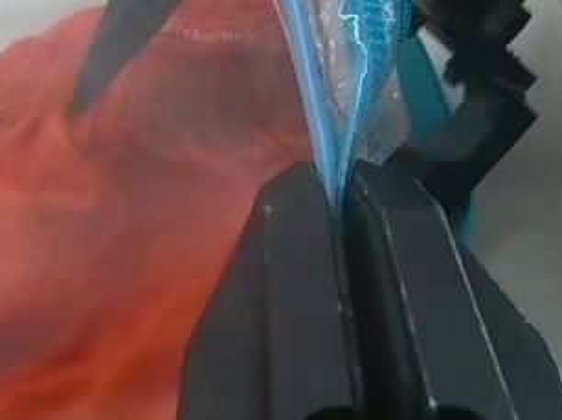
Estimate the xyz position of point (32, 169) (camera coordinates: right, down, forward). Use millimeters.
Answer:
(-63, -10, 182)

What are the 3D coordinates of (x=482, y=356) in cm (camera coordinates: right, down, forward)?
(1.7, 1.2, 6.3)

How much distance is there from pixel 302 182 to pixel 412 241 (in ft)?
0.051

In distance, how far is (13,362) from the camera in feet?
0.546

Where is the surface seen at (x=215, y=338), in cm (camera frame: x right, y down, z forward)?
(-0.6, 1.1, 6.5)

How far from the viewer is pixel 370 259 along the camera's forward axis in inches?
2.83

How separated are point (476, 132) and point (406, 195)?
10.1cm

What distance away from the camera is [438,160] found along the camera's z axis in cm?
17.1

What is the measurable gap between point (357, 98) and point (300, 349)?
0.043 metres

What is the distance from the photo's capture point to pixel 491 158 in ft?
0.581

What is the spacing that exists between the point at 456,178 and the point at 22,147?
0.109m

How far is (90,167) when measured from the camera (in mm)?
178

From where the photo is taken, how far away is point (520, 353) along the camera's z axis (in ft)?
0.211

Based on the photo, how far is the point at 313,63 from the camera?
0.096 m

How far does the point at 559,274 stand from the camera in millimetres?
187

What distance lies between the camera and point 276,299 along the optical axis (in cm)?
6.5
